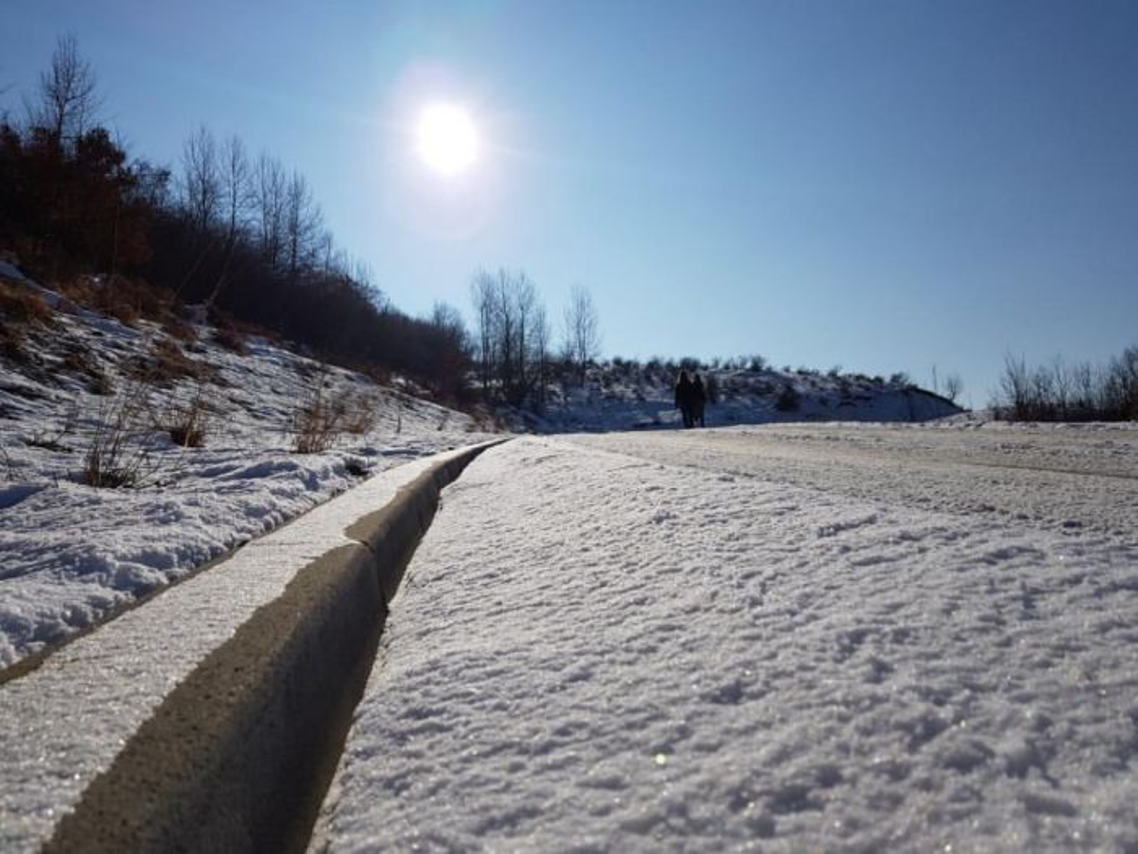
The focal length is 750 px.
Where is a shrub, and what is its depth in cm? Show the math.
Position in the image: (119, 443)
Opposite edges: (108, 487), (137, 383)
Span in the image = sqrt((137 - 108)**2 + (487 - 383)**2) = 108 px
Real span ~ 45.0 cm
Depth = focal length * real span / span in the image = 750 * 45.0 / 108 = 312.5 cm
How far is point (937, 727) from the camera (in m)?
1.683
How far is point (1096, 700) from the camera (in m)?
1.695
